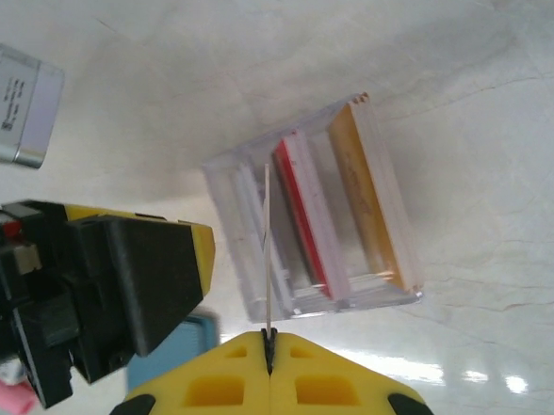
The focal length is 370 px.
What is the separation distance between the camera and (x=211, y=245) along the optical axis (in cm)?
18.5

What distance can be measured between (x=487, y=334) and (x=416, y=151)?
11.9 cm

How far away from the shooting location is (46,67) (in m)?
0.145

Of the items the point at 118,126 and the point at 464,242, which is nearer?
the point at 464,242

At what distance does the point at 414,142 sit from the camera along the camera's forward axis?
8.94 inches

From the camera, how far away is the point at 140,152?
287 millimetres

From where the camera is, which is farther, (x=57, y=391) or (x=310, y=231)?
(x=310, y=231)

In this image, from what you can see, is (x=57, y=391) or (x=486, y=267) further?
(x=486, y=267)

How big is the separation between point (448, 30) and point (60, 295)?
0.776 feet

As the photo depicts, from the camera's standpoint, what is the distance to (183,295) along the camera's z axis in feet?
0.529

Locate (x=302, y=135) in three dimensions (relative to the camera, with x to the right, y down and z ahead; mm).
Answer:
(13, -35, 185)

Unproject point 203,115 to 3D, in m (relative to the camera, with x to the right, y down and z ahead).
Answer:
(-0.053, -0.067, 0.267)

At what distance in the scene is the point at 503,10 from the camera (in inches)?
8.15

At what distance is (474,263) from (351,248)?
0.072m

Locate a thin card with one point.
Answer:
(267, 232)

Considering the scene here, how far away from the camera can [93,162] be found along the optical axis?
0.302m

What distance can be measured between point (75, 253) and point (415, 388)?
0.726ft

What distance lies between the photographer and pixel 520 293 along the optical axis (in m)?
0.218
